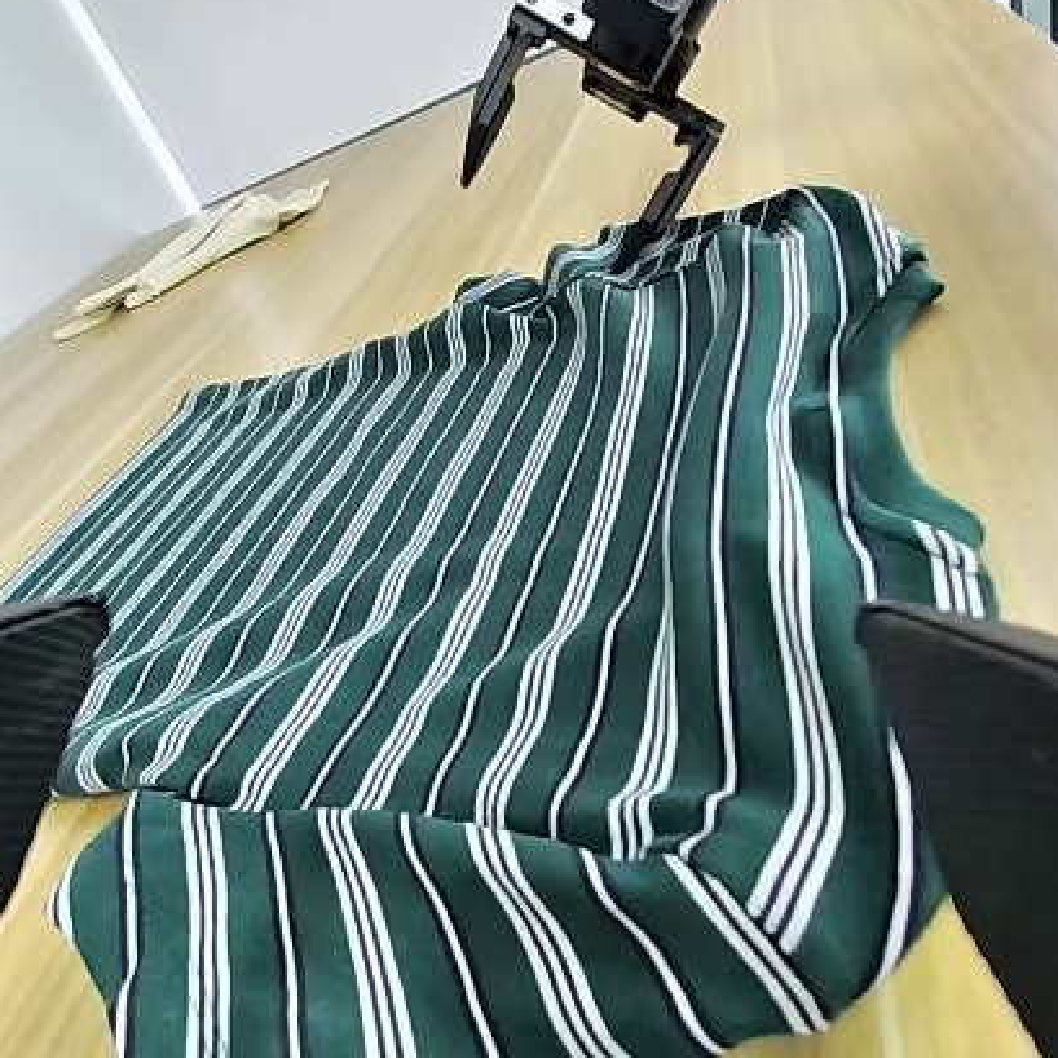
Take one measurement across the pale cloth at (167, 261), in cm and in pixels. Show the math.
True span ~ 27.0 cm
Edge pixels: (74, 312), (302, 189)
Apparent span = sqrt((302 - 74)**2 + (312 - 189)**2) = 259 px
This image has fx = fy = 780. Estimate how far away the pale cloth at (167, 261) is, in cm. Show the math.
Distance from the camera = focal length * true span / apparent span = 780 * 27.0 / 259 = 81.3 cm
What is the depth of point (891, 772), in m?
0.150
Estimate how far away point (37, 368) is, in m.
0.706
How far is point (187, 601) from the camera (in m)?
0.324
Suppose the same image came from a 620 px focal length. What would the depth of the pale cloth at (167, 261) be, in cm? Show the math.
Distance from the camera = focal length * true span / apparent span = 620 * 27.0 / 259 = 64.6 cm
